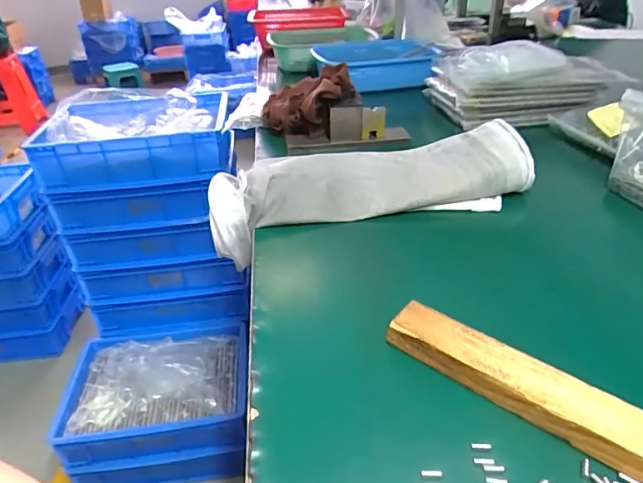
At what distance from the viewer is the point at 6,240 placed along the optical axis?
3.939 feet

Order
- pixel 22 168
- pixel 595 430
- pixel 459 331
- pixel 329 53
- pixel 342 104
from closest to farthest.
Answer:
pixel 595 430
pixel 459 331
pixel 342 104
pixel 329 53
pixel 22 168

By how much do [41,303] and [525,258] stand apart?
1.265 meters

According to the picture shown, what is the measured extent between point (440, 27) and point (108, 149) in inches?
39.07

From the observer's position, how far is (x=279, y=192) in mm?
586

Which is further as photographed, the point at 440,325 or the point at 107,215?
the point at 107,215

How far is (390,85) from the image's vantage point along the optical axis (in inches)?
40.14

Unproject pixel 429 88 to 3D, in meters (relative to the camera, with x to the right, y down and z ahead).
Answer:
(0.207, -0.293, 0.918)

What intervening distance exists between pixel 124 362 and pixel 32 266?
429 millimetres

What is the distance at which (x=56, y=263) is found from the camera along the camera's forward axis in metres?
1.415

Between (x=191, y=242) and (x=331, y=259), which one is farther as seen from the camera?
(x=191, y=242)

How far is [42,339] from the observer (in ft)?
4.518

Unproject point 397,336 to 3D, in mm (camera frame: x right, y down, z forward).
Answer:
(64, 81, 405)

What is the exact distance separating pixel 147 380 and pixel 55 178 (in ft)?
1.551

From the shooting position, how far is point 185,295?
3.856 ft

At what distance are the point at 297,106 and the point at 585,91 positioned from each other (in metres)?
0.482

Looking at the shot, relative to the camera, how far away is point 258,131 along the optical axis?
882mm

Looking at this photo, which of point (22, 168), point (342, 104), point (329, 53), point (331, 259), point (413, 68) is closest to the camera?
point (331, 259)

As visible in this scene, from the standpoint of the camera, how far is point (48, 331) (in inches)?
53.65

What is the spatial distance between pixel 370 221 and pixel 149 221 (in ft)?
2.054

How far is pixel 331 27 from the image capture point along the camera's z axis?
1.313m

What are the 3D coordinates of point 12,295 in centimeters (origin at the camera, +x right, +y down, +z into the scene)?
(-83.0, 14.4, 128.6)

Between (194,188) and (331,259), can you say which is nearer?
(331,259)
